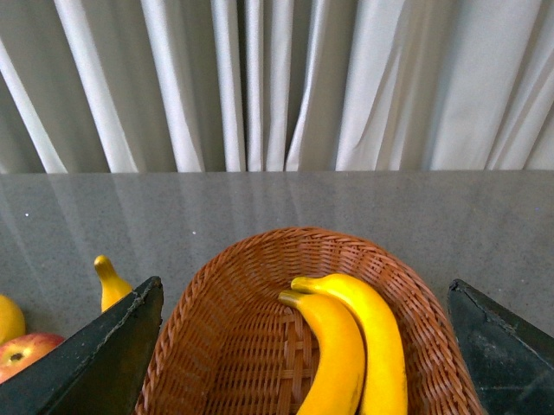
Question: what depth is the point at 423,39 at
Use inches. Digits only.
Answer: 21.4

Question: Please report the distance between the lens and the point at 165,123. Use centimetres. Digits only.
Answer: 66.8

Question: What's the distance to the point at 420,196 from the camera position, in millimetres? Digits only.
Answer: 596

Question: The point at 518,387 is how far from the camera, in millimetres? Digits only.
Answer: 74

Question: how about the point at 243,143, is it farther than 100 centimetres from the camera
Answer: No

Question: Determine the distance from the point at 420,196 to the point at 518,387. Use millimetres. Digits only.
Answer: 560

